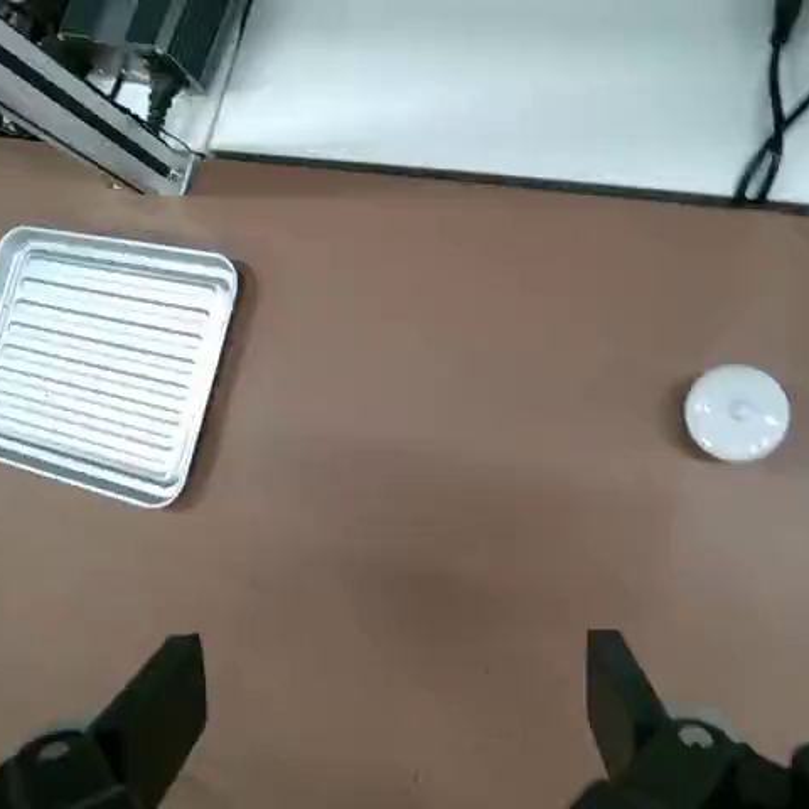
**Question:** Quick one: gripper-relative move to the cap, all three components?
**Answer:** Right by 0.166m, up by 0.029m, forward by 0.191m

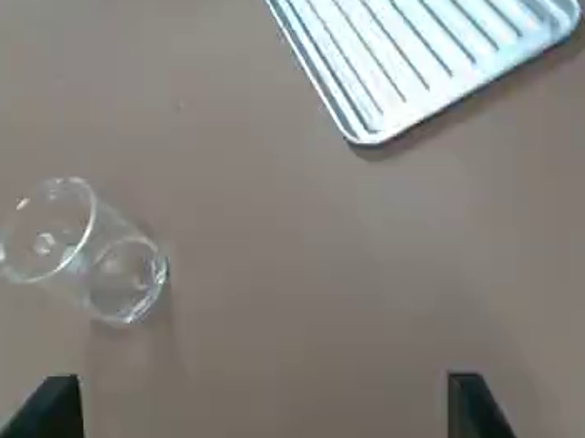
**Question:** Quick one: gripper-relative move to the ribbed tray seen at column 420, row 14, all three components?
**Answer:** Right by 0.103m, up by 0.125m, forward by 0.400m

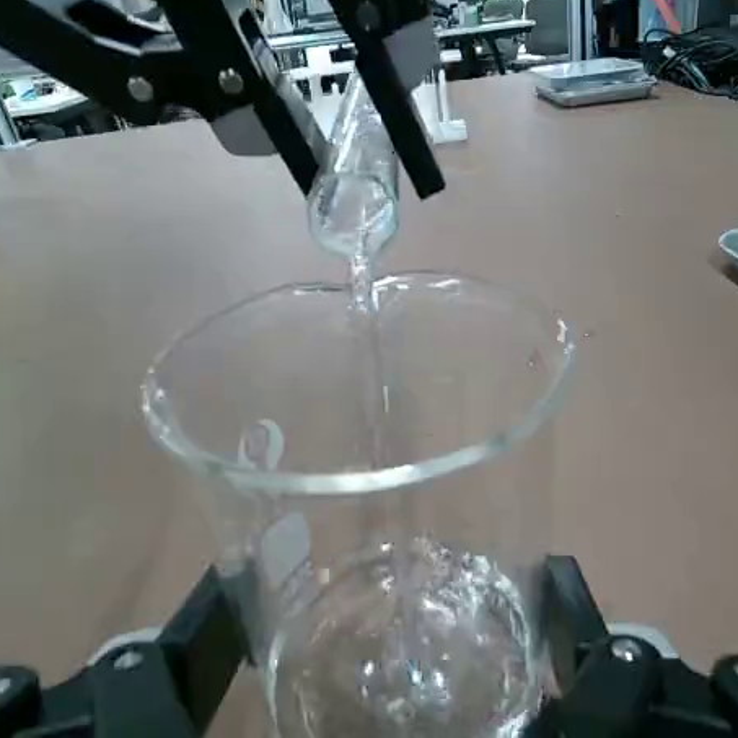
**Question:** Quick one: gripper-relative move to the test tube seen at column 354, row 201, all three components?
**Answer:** Left by 0.014m, up by 0.093m, forward by 0.030m

